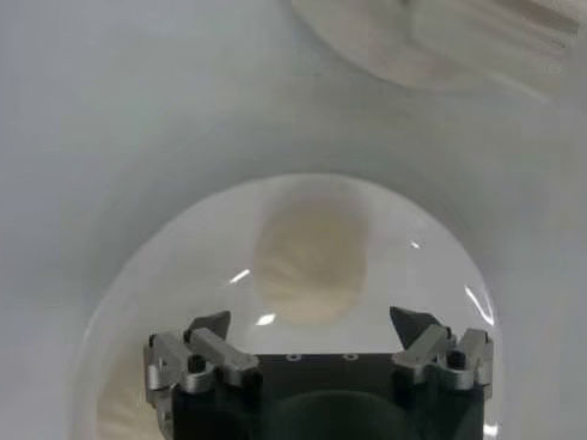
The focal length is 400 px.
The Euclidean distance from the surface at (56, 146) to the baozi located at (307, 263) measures 18.2 centimetres.
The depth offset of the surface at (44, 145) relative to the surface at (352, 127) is -4.4 centimetres.
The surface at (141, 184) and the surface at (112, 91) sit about 6.3 centimetres from each other.
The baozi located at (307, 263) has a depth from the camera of 28.4 centimetres.
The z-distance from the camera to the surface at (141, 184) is 26.5 centimetres.
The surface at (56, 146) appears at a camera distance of 25.4 centimetres.
